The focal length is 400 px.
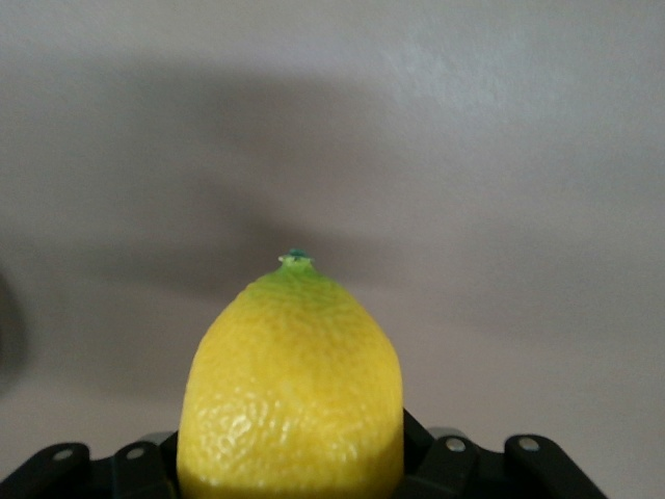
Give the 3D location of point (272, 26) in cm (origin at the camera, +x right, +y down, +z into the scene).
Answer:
(-3.6, -12.9, 22.9)

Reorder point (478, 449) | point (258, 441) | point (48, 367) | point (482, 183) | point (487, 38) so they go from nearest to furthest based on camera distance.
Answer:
point (258, 441)
point (478, 449)
point (487, 38)
point (482, 183)
point (48, 367)

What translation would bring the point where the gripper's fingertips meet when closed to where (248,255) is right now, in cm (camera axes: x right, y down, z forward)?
(-4.9, -5.7, 11.8)

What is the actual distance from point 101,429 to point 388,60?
0.38 metres

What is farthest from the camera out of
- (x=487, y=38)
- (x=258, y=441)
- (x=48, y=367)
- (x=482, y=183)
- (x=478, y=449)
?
(x=48, y=367)

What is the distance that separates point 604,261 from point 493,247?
0.08 metres

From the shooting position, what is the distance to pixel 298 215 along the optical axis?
0.883ft

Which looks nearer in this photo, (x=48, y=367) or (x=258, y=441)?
(x=258, y=441)

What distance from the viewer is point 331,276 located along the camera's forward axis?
0.28m

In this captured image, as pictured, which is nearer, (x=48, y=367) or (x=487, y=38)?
(x=487, y=38)

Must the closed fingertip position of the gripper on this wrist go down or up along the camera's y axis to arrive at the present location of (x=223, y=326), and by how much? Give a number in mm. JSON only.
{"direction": "up", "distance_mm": 40}

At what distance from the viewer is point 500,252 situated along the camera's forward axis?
0.889ft

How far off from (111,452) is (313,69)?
0.21 m

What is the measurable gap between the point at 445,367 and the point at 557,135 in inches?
7.06

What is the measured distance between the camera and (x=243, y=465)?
8.5 cm

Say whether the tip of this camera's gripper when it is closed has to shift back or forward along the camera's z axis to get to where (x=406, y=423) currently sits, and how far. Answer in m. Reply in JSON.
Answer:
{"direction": "back", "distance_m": 0.045}

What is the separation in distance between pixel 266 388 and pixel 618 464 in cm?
38.2

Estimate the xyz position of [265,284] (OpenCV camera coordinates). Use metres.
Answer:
(-0.019, 0.009, 0.110)

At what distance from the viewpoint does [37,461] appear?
10.0 cm

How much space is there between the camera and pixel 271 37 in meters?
0.23

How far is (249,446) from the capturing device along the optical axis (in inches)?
3.36

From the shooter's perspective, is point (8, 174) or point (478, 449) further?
point (8, 174)

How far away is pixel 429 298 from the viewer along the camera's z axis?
0.29 m

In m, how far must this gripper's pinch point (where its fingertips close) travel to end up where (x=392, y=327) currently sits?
0.14

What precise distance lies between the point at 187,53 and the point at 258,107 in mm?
51

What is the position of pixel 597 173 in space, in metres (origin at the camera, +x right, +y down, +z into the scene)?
(0.164, -0.049, 0.249)

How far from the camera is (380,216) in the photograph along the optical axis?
0.27 metres
